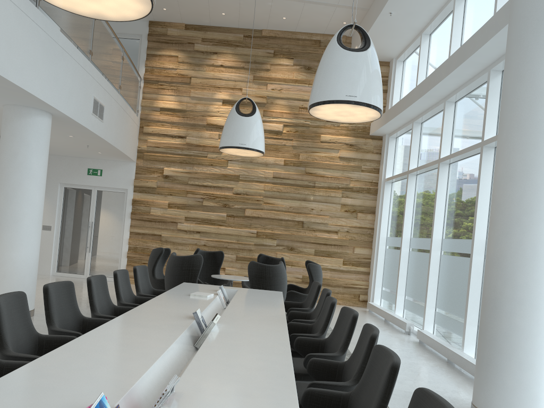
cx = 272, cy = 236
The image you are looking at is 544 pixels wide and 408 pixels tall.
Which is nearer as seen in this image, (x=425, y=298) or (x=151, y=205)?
(x=425, y=298)

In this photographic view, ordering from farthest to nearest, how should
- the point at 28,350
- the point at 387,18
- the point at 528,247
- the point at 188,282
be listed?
the point at 387,18, the point at 188,282, the point at 528,247, the point at 28,350

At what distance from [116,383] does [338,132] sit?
403 inches

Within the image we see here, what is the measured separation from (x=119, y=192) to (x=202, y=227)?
7.76 ft

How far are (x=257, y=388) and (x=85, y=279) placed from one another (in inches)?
414

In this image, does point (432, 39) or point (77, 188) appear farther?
point (77, 188)

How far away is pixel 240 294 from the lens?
20.8ft

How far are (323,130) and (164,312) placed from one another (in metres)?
8.35

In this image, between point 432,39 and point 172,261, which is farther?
point 432,39

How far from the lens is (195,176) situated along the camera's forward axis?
11.9m

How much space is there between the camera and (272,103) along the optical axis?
38.9 ft

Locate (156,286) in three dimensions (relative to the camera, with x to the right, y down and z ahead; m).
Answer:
(-2.12, 0.91, 8.65)

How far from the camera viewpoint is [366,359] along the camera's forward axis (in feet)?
10.5

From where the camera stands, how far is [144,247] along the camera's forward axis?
12.0 meters

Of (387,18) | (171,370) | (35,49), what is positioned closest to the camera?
(171,370)

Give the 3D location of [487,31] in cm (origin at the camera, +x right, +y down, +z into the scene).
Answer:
(276, -263, 604)

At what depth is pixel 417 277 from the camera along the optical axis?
929 centimetres

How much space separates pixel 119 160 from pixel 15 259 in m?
5.66

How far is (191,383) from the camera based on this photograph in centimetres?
254

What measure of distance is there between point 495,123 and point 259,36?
7.12 metres

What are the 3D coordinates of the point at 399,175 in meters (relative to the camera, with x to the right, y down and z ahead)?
(2.82, -1.35, 10.45)

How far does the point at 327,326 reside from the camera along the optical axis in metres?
4.74

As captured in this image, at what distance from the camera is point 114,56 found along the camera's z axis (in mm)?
9338
